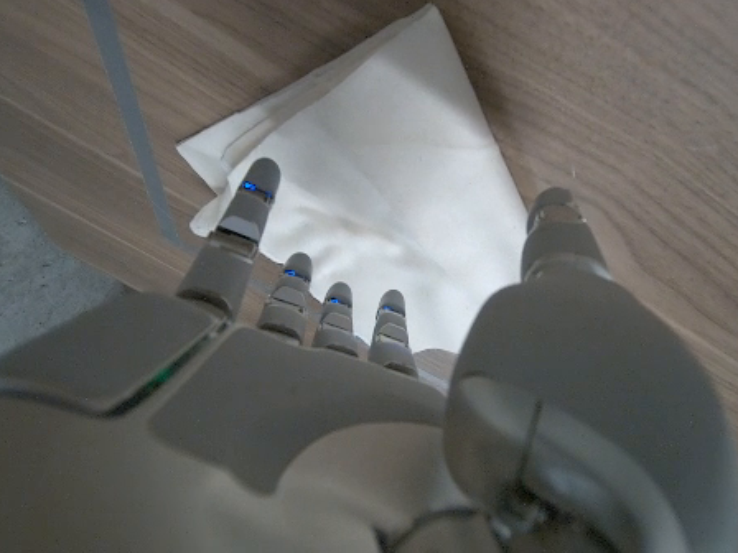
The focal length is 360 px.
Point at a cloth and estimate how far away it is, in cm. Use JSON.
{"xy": [401, 213], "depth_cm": 20.7}
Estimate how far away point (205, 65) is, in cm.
20.4
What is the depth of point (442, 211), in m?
0.197
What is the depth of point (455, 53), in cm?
14.9
